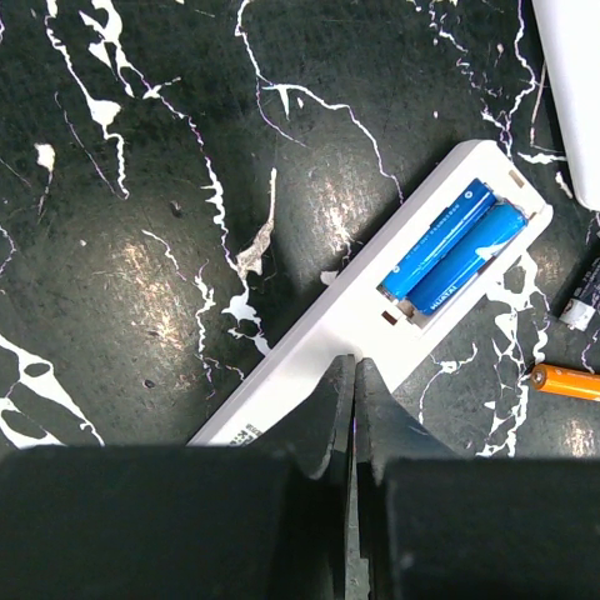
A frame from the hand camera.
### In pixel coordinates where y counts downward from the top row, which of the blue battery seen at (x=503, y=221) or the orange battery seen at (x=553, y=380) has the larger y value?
The orange battery

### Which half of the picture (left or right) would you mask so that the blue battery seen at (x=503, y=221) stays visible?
Left

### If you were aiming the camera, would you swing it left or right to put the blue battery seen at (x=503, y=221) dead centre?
Right

